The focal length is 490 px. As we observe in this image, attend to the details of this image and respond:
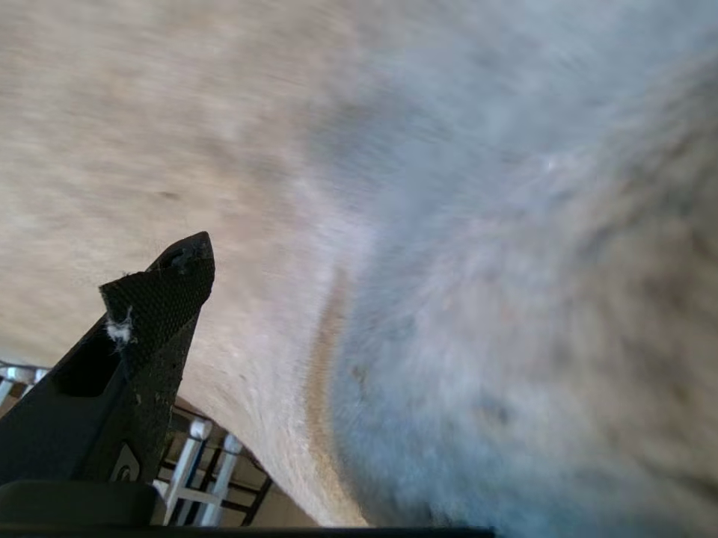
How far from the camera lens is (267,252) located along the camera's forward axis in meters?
0.20

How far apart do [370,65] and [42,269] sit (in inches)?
12.04

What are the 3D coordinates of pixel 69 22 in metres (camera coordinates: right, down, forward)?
(-0.073, -0.063, 0.123)

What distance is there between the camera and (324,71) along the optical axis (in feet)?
0.38

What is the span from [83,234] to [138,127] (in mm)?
123

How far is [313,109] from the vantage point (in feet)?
0.41

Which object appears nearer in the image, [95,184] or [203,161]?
[203,161]

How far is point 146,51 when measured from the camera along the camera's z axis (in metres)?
0.12

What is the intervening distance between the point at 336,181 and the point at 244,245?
0.229 ft

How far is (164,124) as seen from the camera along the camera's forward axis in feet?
0.49

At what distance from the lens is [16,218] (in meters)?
0.26

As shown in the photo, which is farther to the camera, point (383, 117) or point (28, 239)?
point (28, 239)

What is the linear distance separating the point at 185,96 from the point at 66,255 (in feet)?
0.65

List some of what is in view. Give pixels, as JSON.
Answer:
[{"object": "beige strip", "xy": [328, 359]}]

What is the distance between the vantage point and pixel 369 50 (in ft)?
0.35

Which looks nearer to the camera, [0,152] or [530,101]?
[530,101]

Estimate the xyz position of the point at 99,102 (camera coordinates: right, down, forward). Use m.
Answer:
(-0.080, -0.051, 0.149)

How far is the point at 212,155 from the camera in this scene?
0.16 m
